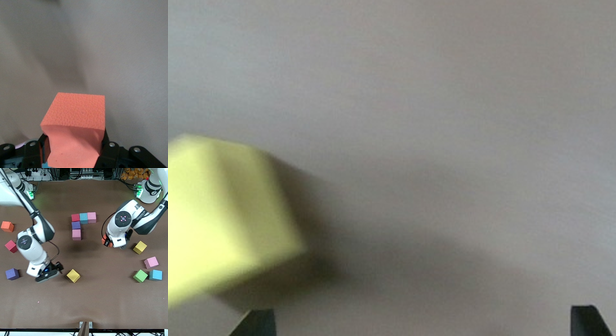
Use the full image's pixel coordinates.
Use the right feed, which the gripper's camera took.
In this picture, how far from the camera is the loose yellow block at (x=187, y=221)? A rough figure will do. 22 centimetres
